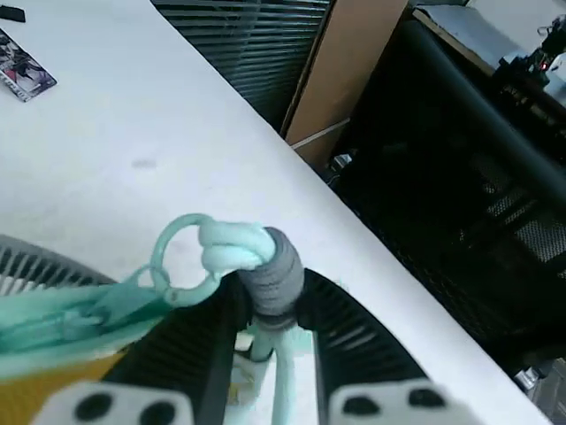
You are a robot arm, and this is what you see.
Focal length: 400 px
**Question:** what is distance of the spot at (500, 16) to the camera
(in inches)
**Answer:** It's roughly 75.3 inches from the lens.

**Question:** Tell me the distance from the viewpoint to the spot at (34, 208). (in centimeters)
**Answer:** 35.4 centimeters, roughly.

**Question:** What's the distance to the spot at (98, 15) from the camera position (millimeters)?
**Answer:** The spot at (98, 15) sits about 576 millimeters away.

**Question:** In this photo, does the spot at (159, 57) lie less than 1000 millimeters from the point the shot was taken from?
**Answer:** Yep

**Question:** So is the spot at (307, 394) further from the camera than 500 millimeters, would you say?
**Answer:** Nope

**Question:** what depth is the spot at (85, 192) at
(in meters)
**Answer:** It's roughly 0.385 meters from the lens.

